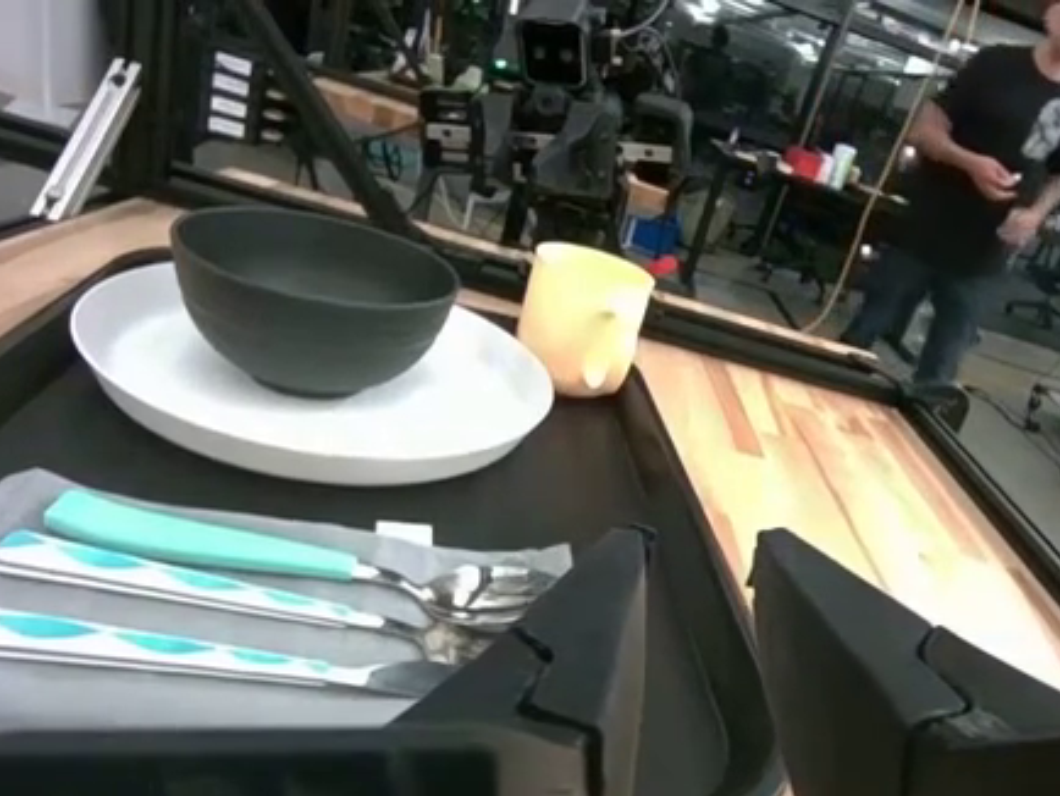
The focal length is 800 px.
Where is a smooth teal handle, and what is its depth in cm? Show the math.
Location: (116, 526)
Edge pixels: (48, 508), (350, 579)
Size in pixels = √((350 - 48)² + (579 - 508)²) = 310 px
True size ≈ 11.1 cm
Depth = focal length · true size / size in pixels = 800 · 11.1 / 310 = 28.6 cm
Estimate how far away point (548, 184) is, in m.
0.508
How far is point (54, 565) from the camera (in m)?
0.273
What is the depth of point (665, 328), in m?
0.768
